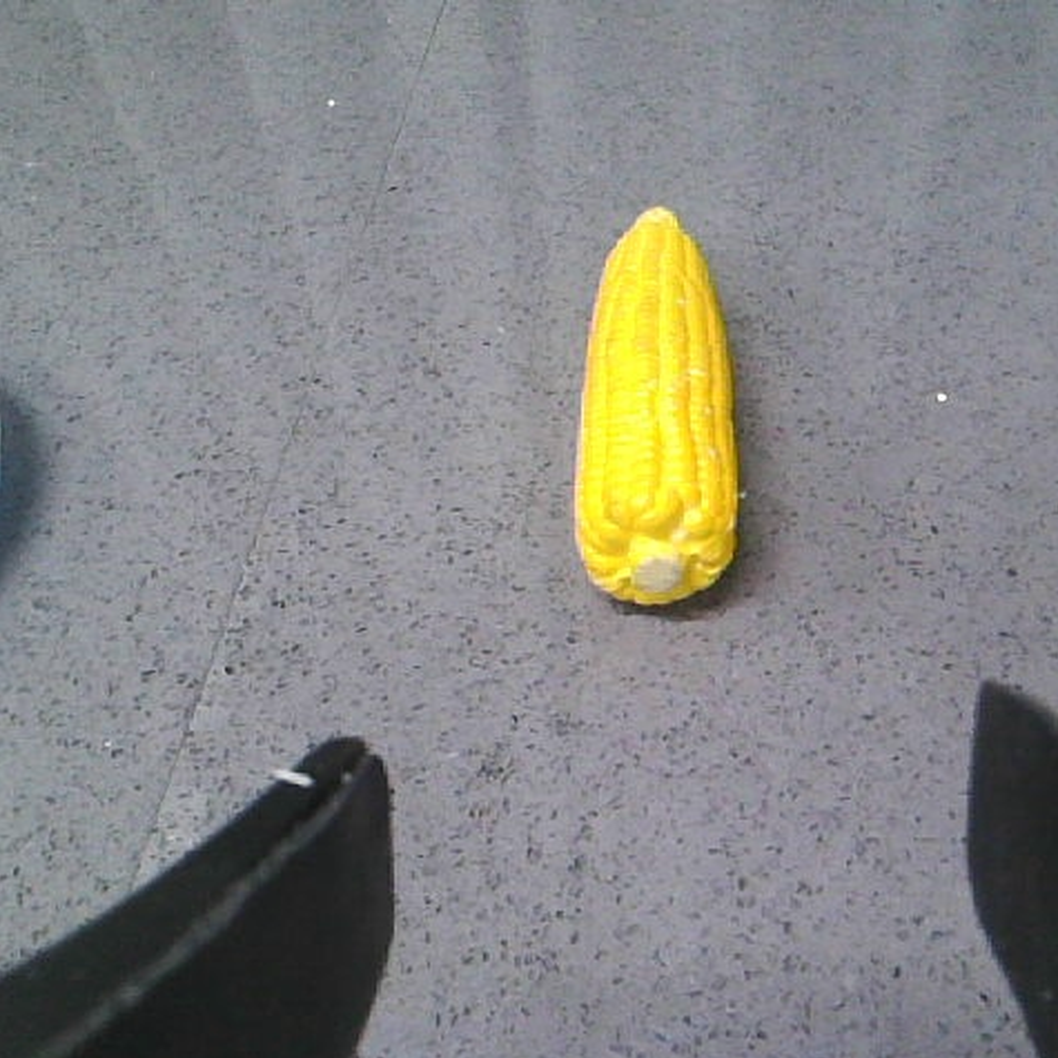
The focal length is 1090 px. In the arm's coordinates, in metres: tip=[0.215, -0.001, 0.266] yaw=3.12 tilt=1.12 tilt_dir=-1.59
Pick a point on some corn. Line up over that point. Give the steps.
Corn: at (655, 479)
Going straight down, the gripper lands: below the image
Offset right in the image ≈ -0.007 m
Offset up in the image ≈ 0.153 m
Image right, in the arm's axes = (cos(yaw), sin(yaw)) = (cos(3.12), sin(3.12)) = (-1.000, 0.022)
Image up, in the arm's axes = (-sin(yaw), cos(yaw)) = (-0.022, -1.000)
Move = offset right * image right + offset up * image up = -0.007 * (-1.000, 0.022) + 0.153 * (-0.022, -1.000) = (0.004, -0.153) m
New position = tip + move = (0.215, -0.001) + (0.004, -0.153) = (0.219, -0.154) m
Distance to move = sqrt(0.004^2 + (-0.153)^2) = 0.153 m
Lined up before the move (within 0.02 m)? 0.153 >= 0.02, so no
